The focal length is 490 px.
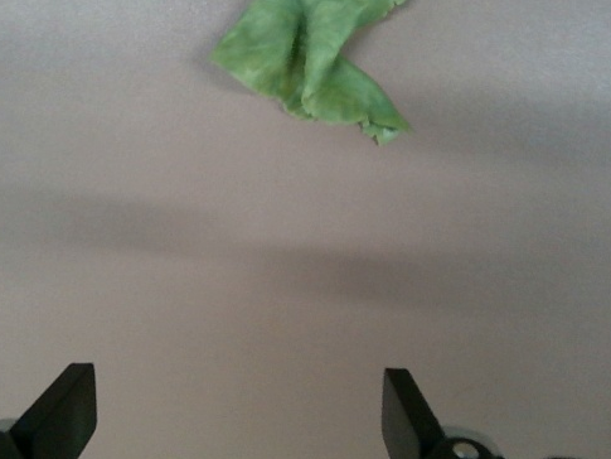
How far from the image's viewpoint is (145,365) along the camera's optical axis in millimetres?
322

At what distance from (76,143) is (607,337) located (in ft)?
1.122

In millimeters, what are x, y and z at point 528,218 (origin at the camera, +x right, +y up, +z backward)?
(128, 6, -289)

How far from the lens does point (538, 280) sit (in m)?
0.303

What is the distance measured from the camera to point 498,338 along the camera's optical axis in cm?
31.6

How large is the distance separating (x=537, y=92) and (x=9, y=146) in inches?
11.74

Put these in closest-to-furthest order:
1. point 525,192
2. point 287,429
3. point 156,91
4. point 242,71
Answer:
point 242,71, point 156,91, point 525,192, point 287,429

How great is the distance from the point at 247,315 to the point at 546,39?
22.8 centimetres

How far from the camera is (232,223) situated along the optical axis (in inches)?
11.37

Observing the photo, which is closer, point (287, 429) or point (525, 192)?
point (525, 192)

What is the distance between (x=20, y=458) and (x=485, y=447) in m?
0.100

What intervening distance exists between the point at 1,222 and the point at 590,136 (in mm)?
345

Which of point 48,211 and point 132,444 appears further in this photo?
point 132,444

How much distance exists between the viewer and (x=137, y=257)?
29.6 centimetres

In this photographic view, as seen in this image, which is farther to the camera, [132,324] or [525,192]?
[132,324]

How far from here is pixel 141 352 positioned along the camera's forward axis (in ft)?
1.046

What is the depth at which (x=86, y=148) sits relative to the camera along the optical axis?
27.2 centimetres

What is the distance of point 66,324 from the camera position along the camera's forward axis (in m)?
0.312

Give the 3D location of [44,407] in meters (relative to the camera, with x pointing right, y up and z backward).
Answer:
(-0.066, -0.045, -0.120)

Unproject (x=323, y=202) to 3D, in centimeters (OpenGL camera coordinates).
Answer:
(1.0, 1.6, -28.5)

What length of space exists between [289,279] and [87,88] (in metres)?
0.161

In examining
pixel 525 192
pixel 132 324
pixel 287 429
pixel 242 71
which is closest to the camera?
pixel 242 71

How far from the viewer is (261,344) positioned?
1.039ft
